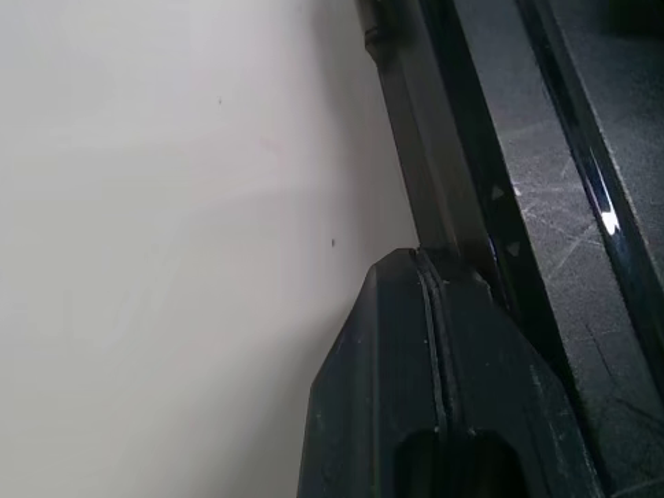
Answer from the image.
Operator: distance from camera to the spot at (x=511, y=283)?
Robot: 79 mm
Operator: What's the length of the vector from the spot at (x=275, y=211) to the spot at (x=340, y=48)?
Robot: 46 mm
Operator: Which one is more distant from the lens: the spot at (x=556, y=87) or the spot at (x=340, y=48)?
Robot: The spot at (x=340, y=48)
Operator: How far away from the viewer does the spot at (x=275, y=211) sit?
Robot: 107 mm
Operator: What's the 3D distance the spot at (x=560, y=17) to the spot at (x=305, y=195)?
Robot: 59 mm
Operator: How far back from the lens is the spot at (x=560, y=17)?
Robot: 95 mm
